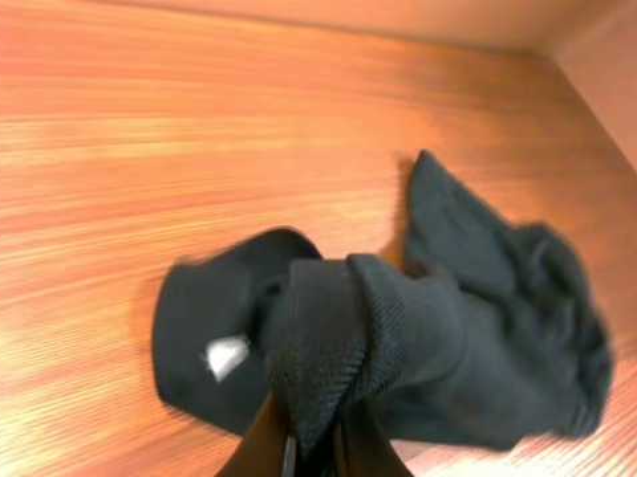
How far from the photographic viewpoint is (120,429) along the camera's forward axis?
0.254 metres

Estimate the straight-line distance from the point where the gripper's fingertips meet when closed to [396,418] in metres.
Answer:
0.256

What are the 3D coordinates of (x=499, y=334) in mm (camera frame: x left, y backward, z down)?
(-179, -422, 95)

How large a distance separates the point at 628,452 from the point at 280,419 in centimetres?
50.7

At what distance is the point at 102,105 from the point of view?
0.353m

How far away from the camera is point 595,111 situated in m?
0.791

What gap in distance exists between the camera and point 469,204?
0.488 meters

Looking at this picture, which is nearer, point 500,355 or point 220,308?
point 220,308

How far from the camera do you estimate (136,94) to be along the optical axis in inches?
14.66

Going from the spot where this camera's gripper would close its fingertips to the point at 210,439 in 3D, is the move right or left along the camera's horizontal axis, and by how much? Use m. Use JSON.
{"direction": "left", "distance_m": 0.068}

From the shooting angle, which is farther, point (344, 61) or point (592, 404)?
point (344, 61)

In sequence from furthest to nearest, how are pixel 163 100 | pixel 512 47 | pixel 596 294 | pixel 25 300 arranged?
pixel 512 47
pixel 596 294
pixel 163 100
pixel 25 300

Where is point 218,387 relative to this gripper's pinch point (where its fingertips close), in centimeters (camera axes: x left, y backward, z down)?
(6.4, -18.3, 6.3)

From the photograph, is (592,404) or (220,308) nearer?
(220,308)

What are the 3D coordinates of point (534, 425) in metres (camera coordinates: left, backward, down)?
(-0.192, -0.378, 0.167)

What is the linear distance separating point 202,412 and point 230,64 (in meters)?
0.333

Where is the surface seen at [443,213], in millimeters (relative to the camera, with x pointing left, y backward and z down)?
(-135, -464, -26)

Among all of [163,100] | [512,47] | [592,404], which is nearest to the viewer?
[163,100]

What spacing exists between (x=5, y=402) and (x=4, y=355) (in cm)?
2.6

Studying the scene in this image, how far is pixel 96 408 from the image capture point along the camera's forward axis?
0.253 metres

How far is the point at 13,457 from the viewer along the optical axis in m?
0.228

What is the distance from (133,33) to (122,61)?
0.129 feet

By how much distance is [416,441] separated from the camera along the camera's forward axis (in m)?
0.331

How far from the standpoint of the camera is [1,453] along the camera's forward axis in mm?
226

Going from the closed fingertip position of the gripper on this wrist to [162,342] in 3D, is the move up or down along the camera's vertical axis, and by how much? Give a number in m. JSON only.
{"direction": "down", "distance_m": 0.034}

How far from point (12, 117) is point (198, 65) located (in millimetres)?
170

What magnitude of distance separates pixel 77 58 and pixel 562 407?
0.540 meters
